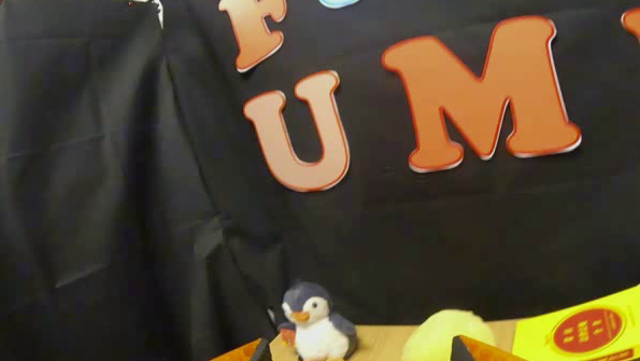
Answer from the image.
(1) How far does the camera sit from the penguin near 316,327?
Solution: 68.3 centimetres.
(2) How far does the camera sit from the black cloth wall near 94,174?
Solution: 91.6 centimetres.
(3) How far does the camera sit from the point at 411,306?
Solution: 87.1 centimetres.
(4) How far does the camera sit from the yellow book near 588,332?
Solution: 40.0 centimetres.
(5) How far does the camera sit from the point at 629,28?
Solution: 43.1 centimetres.
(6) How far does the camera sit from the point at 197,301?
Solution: 104.3 centimetres.
